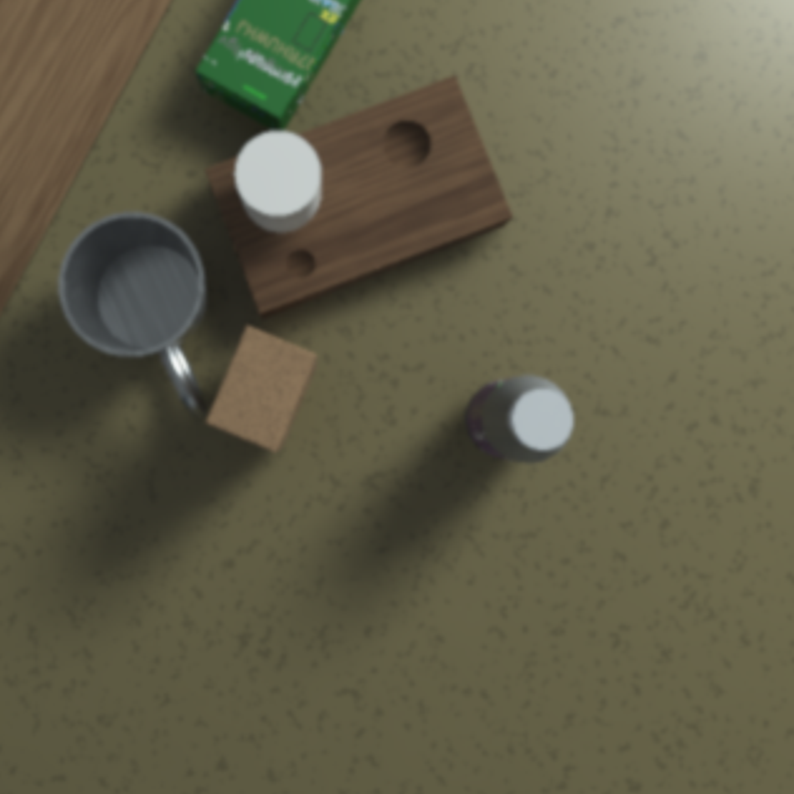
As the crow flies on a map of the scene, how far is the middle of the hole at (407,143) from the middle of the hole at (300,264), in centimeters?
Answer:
~9.5 centimeters.
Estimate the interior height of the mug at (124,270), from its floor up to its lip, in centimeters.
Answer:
~7.1 centimeters.
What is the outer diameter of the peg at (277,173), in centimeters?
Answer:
~4.6 centimeters.
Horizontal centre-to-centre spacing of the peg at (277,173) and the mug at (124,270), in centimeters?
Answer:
~10.0 centimeters.
